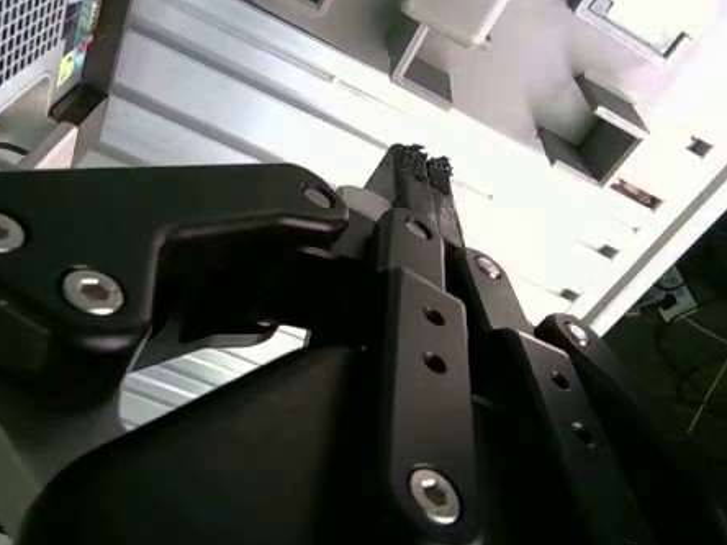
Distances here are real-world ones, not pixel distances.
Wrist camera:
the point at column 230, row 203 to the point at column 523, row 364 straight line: 5.3 cm.
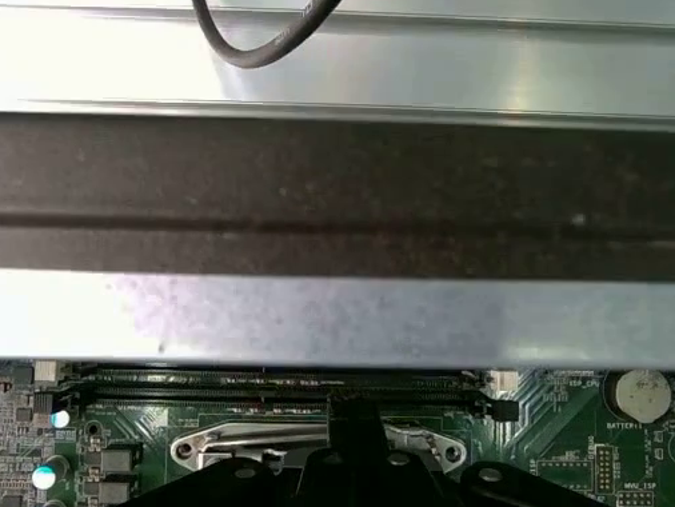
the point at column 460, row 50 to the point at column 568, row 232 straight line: 21.1 cm.
